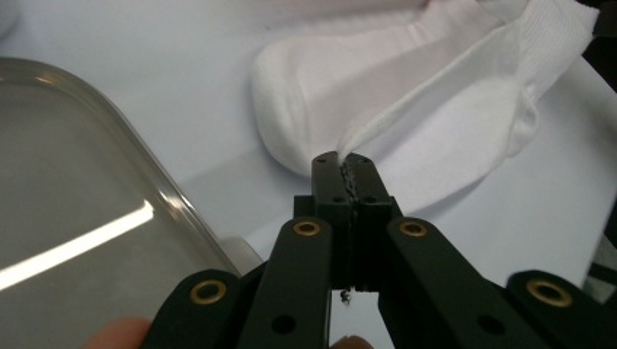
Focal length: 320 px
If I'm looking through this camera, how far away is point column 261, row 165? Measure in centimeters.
The depth is 14.0 centimeters.
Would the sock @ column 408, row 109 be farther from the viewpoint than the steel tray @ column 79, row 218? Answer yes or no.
Yes.
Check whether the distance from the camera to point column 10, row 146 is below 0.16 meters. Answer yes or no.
Yes.
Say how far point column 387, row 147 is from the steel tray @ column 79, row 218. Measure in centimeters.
My estimate is 13.0 centimeters.
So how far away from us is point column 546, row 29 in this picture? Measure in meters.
0.216 meters, roughly.
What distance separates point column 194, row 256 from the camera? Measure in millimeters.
Estimated at 111 millimeters.
